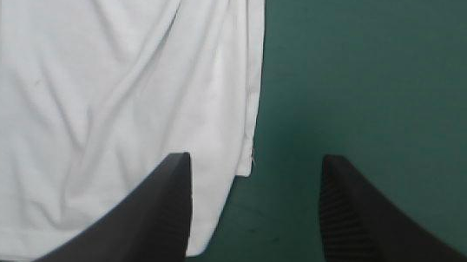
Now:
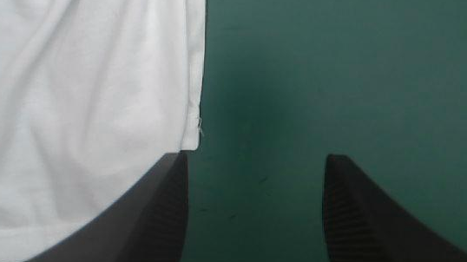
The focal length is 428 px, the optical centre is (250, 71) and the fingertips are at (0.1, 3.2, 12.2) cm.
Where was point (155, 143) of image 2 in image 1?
[214, 167]
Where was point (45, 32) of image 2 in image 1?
[134, 73]
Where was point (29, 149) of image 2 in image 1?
[113, 167]
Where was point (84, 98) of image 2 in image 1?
[161, 127]
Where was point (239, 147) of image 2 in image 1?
[285, 177]
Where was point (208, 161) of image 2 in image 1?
[259, 188]
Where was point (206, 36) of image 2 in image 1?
[262, 79]
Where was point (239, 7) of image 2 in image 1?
[290, 56]
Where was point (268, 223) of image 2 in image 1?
[307, 245]
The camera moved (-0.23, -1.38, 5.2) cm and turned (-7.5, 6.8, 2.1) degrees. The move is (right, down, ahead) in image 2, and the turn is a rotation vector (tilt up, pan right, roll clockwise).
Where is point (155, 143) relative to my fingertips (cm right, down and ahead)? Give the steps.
Same point in image 1: (214, 167)
Lens distortion: small
Without the rotation = (214, 167) rotated by (7.5, -6.8, -2.1) degrees = (166, 113)
Parallax in y = 113 − 143 = -30 px
Pixels from centre = 113 − 71 = 42 px
Depth = (focal length × move down − pixels from centre × move ahead) / parallax = (428 × (-1.38) − 42 × 5.2) / (-30) = (-590.64 − 218.4) / (-30) = -809.04 / (-30) = 27.0 cm
Right of the camera = (x − centre x) × depth / focal length = (155 − 250) × 27.0 / 428 = -6.0 cm
Down from the camera = (y − centre y) × depth / focal length = (143 − 71) × 27.0 / 428 = 4.5 cm
From the fingertips = (right, down, depth) − fingertips = (-6.0, 4.5, 27.0) − (0.1, 3.2, 12.2) = (-6.1, 1.3, 14.8) cm
Would the fingertips close on that exact spot? no
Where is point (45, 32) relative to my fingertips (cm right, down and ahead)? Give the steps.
Same point in image 1: (134, 73)
Lens distortion: small
Without the rotation = (134, 73) rotated by (7.5, -6.8, -2.1) degrees = (75, 21)
Parallax in x = 75 − 45 = 30 px
Pixels from centre = 75 − 250 = -175 px
Depth = (focal length × move right − pixels from centre × move ahead) / parallax = (428 × (-0.23) − (-175) × 5.2) / 30 = (-98.44 − (-910)) / 30 = 811.56 / 30 = 27.1 cm
Right of the camera = (x − centre x) × depth / focal length = (45 − 250) × 27.1 / 428 = -13.0 cm
Down from the camera = (y − centre y) × depth / focal length = (32 − 71) × 27.1 / 428 = -2.5 cm
From the fingertips = (right, down, depth) − fingertips = (-13.0, -2.5, 27.1) − (0.1, 3.2, 12.2) = (-13.1, -5.7, 14.9) cm
Would the fingertips close on that exact spot? no
